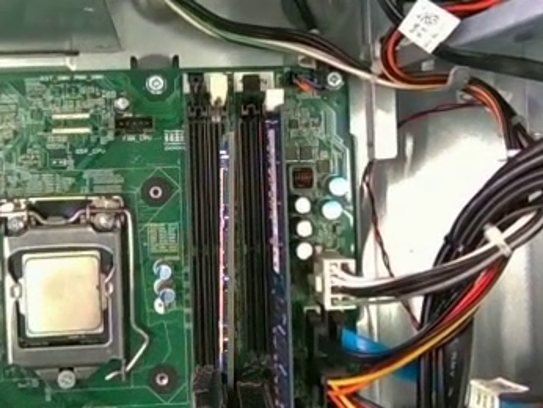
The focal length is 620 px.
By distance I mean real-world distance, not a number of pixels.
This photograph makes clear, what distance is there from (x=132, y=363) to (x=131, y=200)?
0.064 m

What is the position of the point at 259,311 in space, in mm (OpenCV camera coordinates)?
(-5, 42, 251)

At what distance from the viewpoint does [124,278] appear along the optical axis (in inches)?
9.67

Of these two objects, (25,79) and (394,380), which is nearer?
(25,79)

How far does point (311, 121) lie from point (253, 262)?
62mm

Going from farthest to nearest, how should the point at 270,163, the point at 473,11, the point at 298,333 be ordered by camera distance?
the point at 298,333, the point at 270,163, the point at 473,11

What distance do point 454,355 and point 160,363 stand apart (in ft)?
0.362

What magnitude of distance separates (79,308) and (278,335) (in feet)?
0.254

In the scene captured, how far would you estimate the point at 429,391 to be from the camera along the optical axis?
223 mm

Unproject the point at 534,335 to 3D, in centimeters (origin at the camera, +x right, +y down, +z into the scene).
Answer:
(11.7, 5.8, 30.3)

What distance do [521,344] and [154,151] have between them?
187mm

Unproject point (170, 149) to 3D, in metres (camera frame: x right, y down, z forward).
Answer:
(-0.041, -0.022, 0.247)

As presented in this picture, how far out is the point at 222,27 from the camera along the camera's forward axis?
0.240 meters

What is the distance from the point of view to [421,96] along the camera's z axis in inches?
10.93

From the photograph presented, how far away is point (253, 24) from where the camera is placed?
0.852 ft

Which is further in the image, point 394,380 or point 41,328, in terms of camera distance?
point 394,380

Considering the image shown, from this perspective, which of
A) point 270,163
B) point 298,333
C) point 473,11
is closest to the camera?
point 473,11

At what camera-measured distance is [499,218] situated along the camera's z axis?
0.719ft

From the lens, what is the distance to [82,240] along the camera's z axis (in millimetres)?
238

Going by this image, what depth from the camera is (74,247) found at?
0.239m

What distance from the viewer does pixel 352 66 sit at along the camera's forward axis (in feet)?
0.811

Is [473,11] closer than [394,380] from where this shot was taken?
Yes

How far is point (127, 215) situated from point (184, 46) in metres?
0.075
